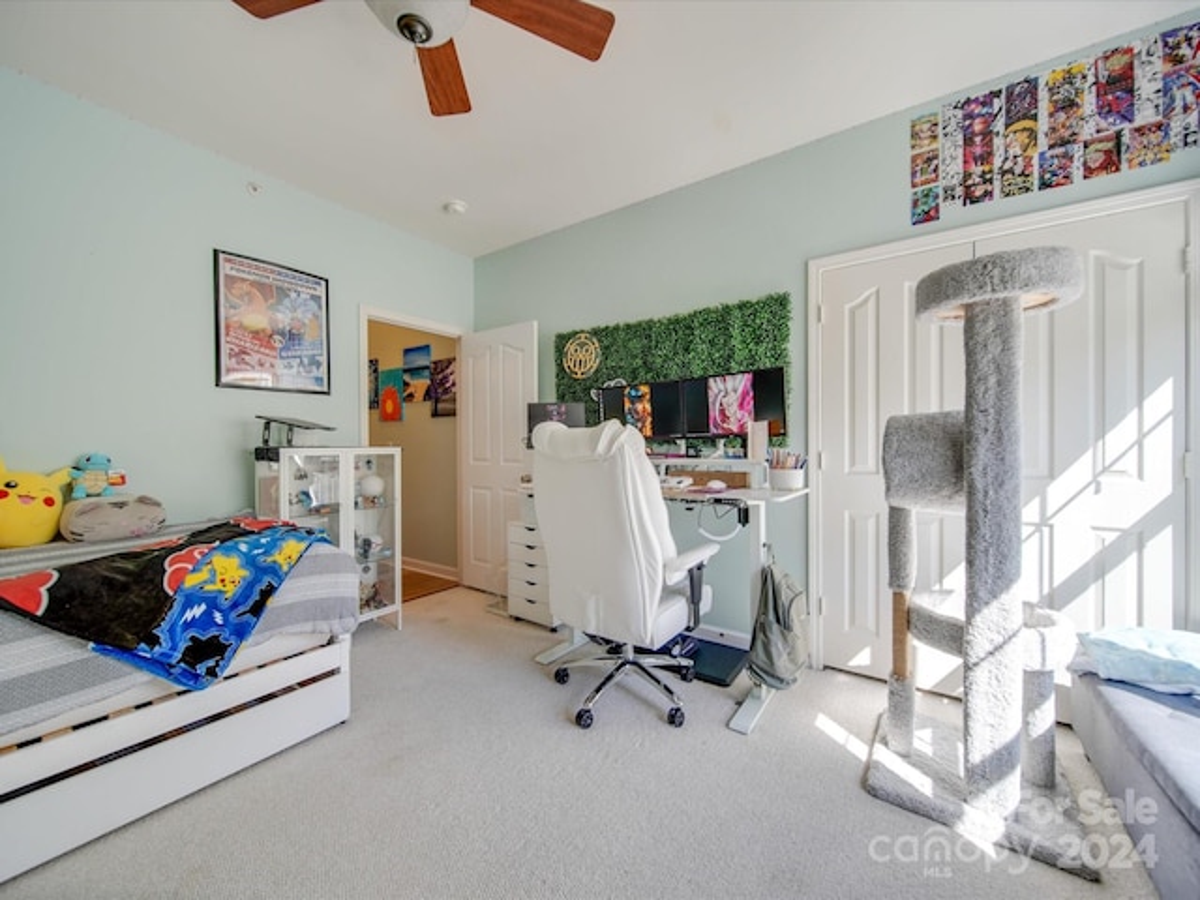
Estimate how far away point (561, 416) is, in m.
3.119
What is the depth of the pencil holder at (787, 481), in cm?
231.8
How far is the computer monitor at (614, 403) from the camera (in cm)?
320.7
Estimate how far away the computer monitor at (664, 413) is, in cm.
296.6
